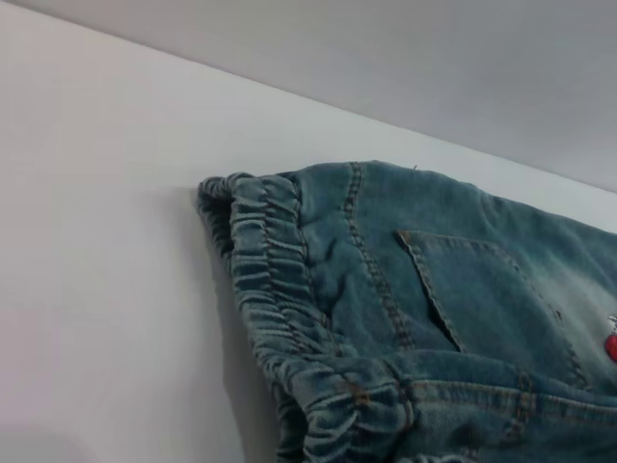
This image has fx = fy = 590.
Query: Depth of point (401, 57) from the viewer?
Result: 17.2 inches or so.
Query: distance from camera to point (232, 192)?
Result: 12.0 inches from the camera.
Query: For this image, is the camera closer to point (276, 131) or not, when compared with point (601, 117)?
Result: yes
Query: Of point (203, 97) and point (350, 295), which is a longer way from the camera?
Result: Point (203, 97) sits farther back.
Query: please estimate depth for point (557, 411)
Result: Somewhere near 11.8 inches.
